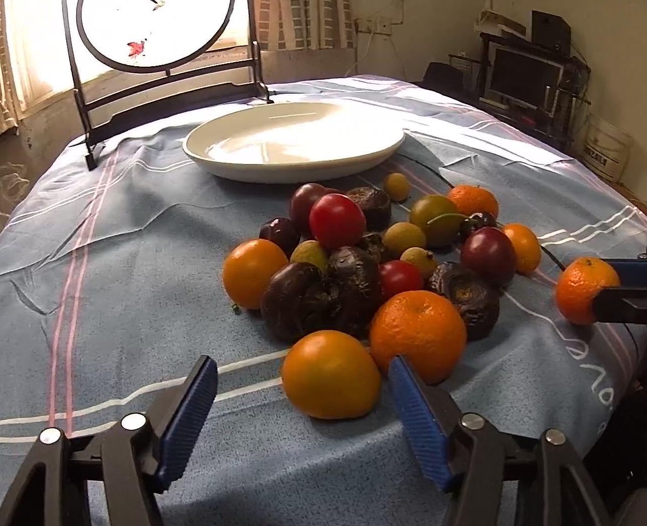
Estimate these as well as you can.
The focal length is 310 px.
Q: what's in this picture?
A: Two dark gripper fingers with blue pads face a pile of oranges and other red, green and dark fruit on a striped blue-grey cloth, with a white plate behind it and a screen and speaker in the background.
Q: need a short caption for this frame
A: A pile of mixed fruit and an empty white plate on a blue-grey cloth, seen from a gripper camera.
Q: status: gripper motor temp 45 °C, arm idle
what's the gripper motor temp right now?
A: The gripper motor is at 45 °C.
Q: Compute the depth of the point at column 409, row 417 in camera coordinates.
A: 89 millimetres
